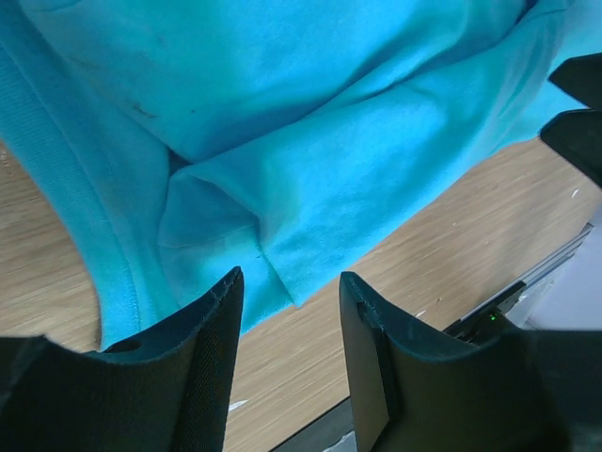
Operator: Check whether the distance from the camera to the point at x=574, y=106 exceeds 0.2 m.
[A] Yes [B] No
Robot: [A]
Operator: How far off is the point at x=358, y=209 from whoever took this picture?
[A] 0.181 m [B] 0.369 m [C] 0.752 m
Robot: [A]
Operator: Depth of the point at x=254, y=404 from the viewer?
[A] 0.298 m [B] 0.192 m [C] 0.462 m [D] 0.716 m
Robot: [A]
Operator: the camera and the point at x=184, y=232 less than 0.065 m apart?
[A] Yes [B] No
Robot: [B]
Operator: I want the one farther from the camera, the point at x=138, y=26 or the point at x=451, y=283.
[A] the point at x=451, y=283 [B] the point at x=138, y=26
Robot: [A]
